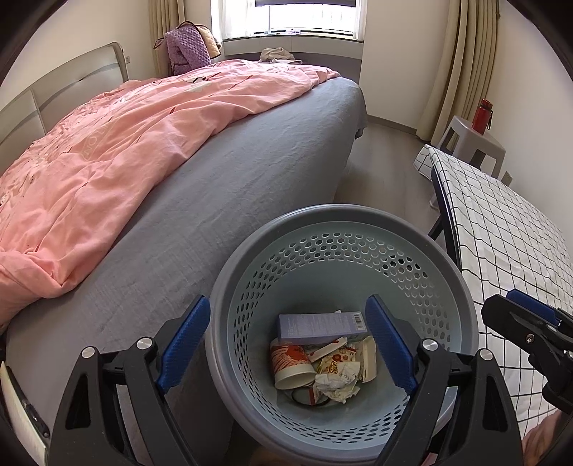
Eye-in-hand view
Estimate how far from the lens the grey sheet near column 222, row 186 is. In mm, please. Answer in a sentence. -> The grey sheet near column 222, row 186 sits 247 millimeters from the camera.
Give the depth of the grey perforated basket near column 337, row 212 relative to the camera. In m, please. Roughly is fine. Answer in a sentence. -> Relative to the camera, the grey perforated basket near column 337, row 212 sits at a depth of 0.24 meters.
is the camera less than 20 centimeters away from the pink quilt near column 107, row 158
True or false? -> False
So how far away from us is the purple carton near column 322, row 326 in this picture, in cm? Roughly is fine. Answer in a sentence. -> From where the picture was taken, the purple carton near column 322, row 326 is about 33 centimeters away.
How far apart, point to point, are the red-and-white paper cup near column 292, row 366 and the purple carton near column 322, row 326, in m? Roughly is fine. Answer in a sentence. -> Measured in 3D, the distance from the red-and-white paper cup near column 292, row 366 to the purple carton near column 322, row 326 is 0.08 meters.
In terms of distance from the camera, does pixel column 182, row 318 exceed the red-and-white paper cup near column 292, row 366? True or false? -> False
